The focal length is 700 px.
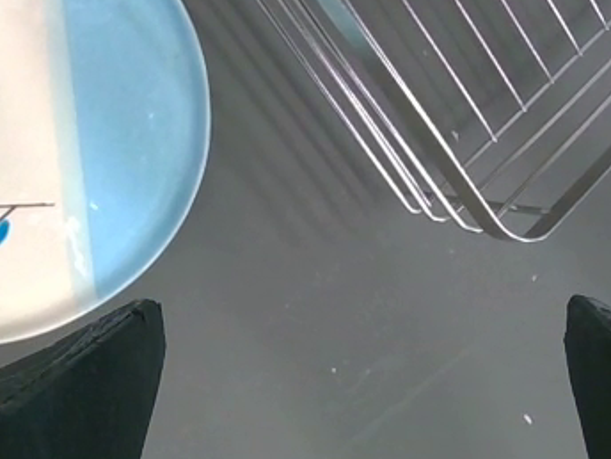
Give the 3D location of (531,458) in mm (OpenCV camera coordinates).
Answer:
(145, 147, 435)

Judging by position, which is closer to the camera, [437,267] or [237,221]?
[237,221]

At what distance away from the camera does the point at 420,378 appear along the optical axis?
1.320 feet

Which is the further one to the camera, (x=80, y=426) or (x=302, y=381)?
(x=302, y=381)

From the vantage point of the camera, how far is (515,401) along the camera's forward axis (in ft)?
1.41

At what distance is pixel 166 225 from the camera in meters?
0.34

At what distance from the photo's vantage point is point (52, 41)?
32.0 cm

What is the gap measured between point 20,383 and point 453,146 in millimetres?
344

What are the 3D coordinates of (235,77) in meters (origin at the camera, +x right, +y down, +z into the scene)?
(-0.035, -0.077, 0.357)

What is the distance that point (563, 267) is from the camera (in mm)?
445

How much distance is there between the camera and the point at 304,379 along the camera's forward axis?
1.225ft

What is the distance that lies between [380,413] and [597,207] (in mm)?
205

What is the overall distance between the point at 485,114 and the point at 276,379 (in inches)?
7.95

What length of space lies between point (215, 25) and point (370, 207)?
127 mm

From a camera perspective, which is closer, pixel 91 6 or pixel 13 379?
pixel 13 379

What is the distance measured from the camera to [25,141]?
0.32 m

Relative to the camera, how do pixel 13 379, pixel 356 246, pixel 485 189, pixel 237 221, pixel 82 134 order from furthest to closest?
pixel 485 189 → pixel 356 246 → pixel 237 221 → pixel 82 134 → pixel 13 379

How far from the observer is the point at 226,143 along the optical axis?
35.6 cm

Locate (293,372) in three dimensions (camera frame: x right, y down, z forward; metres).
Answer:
(-0.006, 0.076, 0.371)

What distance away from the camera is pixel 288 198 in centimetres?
36.9

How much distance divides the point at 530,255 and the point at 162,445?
0.25 meters

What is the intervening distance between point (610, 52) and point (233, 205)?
0.29m

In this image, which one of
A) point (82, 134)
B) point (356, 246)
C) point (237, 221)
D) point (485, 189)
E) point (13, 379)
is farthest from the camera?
point (485, 189)
